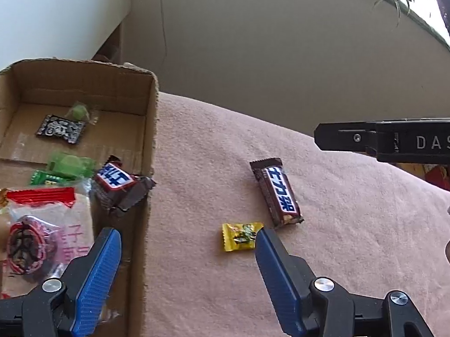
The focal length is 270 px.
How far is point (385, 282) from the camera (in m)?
0.241
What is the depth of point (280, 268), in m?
0.083
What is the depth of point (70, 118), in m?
0.261
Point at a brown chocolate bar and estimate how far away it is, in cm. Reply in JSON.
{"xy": [122, 184], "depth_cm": 18.3}
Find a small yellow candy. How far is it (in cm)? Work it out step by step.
Location: (240, 236)
Edges: (242, 223), (243, 250)
Size in pixels = √((243 - 242)² + (250 - 223)²) = 27 px
Actual size ≈ 2.4 cm
Distance from the camera = focal length · actual size / size in pixels = 270 · 2.4 / 27 = 24.0 cm
